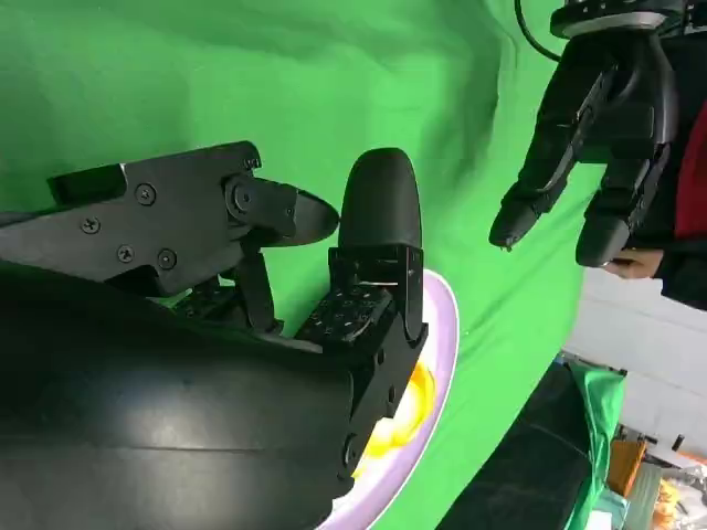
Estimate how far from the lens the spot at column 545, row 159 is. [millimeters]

238

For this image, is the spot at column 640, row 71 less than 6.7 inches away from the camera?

No.

